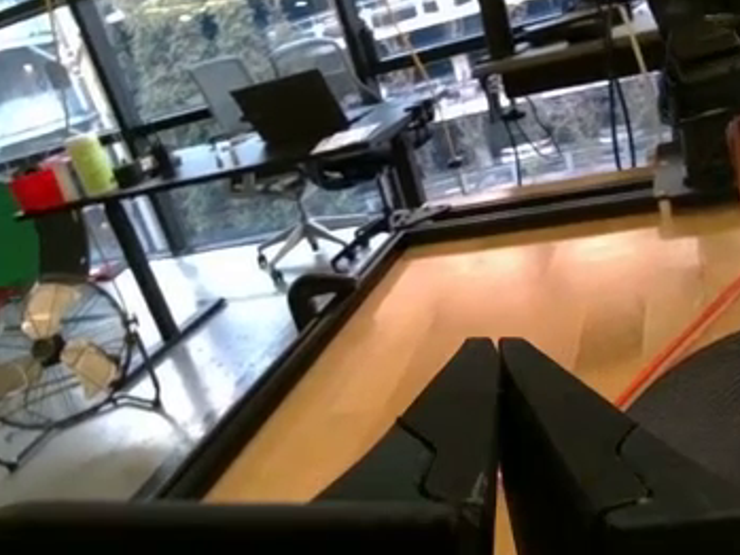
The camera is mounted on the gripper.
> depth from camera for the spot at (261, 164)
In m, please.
About 2.23m
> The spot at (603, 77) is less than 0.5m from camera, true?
No
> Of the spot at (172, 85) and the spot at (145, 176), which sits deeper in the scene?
The spot at (172, 85)
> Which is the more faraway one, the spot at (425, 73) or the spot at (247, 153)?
The spot at (425, 73)
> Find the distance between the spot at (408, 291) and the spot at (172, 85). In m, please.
About 3.49m
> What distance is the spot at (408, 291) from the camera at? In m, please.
About 0.73m
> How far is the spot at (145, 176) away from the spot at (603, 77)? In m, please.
About 1.94m
